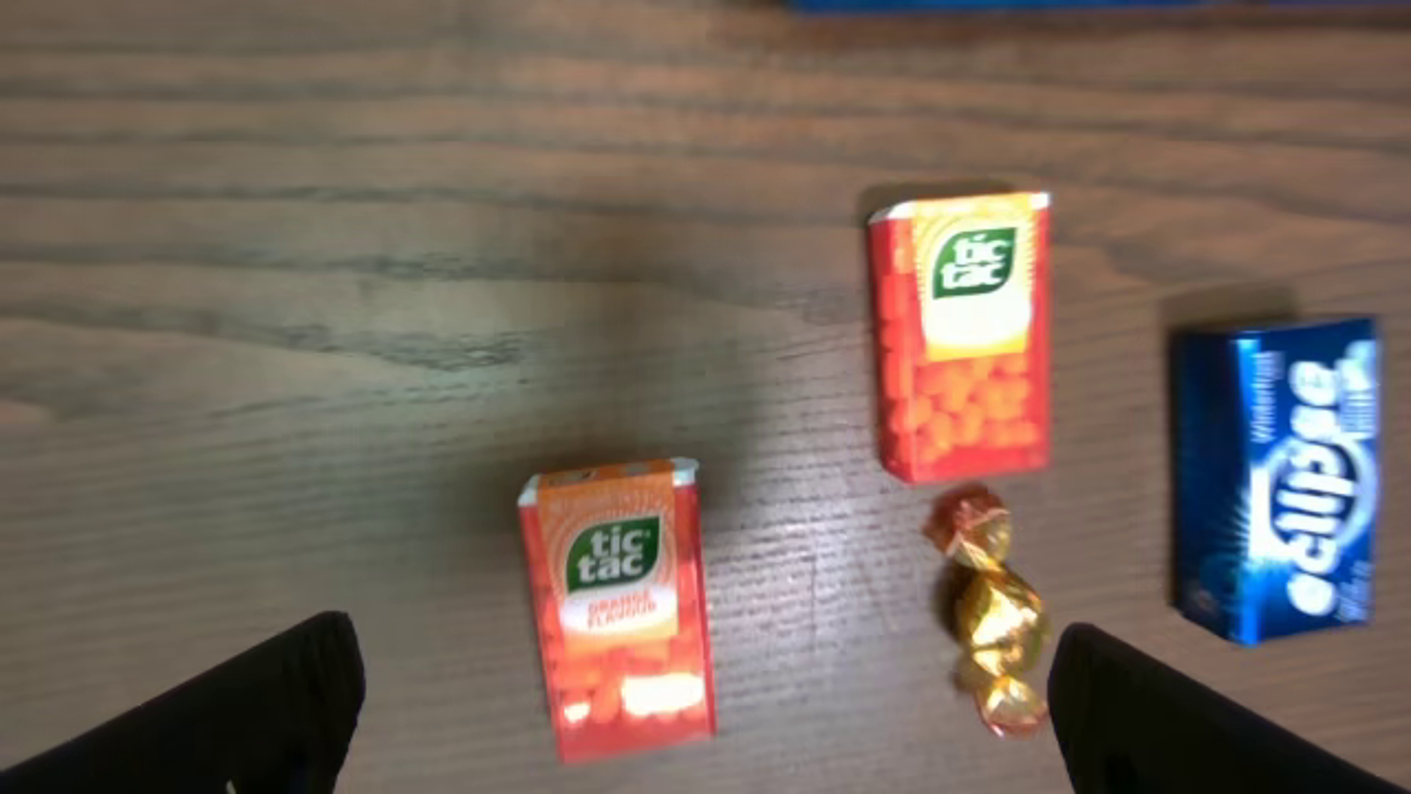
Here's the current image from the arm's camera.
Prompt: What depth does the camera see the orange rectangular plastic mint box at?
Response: Looking through the camera, the orange rectangular plastic mint box is about 15.8 centimeters away.

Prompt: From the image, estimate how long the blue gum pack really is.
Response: The physical length of the blue gum pack comes to roughly 7.6 centimeters.

